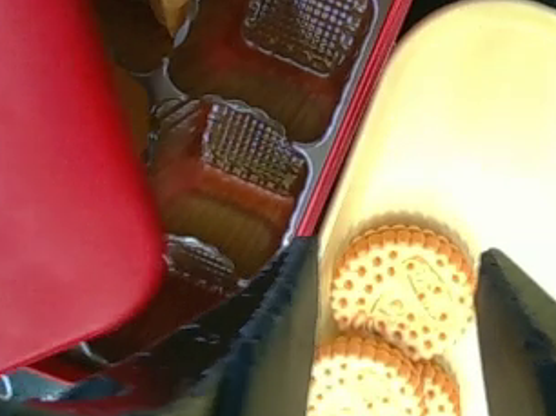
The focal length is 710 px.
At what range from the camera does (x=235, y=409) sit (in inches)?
3.17

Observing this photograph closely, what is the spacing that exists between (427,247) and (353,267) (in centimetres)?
2.5

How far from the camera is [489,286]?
4.71 inches

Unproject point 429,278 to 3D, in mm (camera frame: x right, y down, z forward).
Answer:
(49, 23, 227)

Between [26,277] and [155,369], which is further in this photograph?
[26,277]

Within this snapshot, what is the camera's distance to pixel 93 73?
14.9 centimetres

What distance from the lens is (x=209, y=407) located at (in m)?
0.076

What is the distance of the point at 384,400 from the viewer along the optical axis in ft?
0.775

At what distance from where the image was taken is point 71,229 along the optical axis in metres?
0.163

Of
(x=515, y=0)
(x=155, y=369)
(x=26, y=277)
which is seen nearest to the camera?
(x=155, y=369)

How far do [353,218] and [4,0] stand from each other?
129mm

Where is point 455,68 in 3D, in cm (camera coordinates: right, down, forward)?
(5.2, -4.1, 20.3)

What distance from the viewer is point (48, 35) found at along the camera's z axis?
0.141 meters

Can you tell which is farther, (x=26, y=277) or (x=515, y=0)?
(x=515, y=0)

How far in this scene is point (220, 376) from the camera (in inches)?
3.36

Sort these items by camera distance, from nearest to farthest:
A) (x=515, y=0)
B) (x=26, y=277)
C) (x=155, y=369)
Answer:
(x=155, y=369) < (x=26, y=277) < (x=515, y=0)

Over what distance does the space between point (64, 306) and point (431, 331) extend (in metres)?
0.116

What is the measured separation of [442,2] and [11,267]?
132 mm

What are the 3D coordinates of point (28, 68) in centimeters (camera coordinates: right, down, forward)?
(-4.6, -2.7, 14.3)

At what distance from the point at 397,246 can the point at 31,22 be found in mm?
128

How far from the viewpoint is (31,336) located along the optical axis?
176 mm
